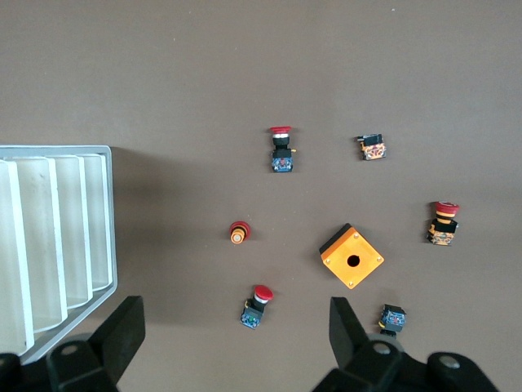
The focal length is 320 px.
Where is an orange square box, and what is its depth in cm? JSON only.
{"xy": [348, 255], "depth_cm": 53.4}
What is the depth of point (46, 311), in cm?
47.0
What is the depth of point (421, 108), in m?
0.547
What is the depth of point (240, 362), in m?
0.650
